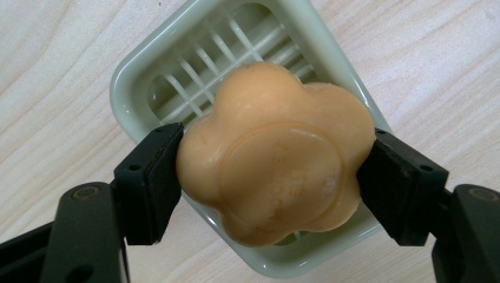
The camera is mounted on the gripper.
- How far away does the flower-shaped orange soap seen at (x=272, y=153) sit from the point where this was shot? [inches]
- 2.9 in
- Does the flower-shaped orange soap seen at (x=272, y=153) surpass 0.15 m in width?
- no
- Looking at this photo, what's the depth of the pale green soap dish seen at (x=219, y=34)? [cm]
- 11.1 cm
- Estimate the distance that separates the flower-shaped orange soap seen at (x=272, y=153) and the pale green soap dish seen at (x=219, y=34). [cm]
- 6.6 cm
